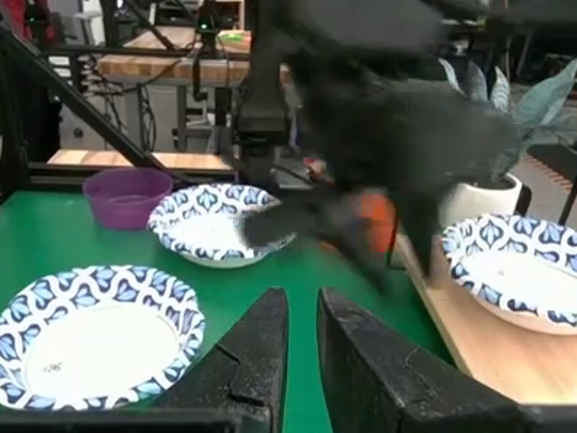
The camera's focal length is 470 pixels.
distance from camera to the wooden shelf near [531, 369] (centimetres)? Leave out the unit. 38.0
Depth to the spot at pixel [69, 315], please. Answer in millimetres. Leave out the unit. 461
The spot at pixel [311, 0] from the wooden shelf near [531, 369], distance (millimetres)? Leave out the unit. 334
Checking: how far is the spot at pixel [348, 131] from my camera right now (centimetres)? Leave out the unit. 26.7
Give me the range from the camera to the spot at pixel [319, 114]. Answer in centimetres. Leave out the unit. 27.3
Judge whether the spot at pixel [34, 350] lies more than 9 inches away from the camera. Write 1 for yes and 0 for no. 1
